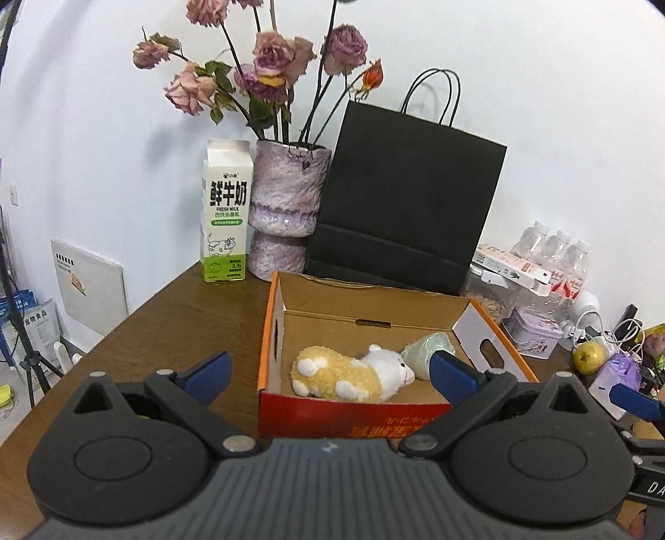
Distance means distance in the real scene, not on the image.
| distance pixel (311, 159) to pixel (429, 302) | 288mm. |
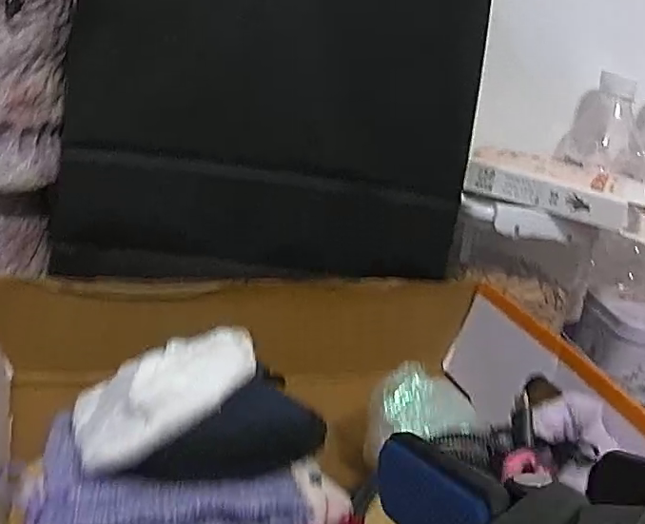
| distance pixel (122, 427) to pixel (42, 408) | 166mm. |
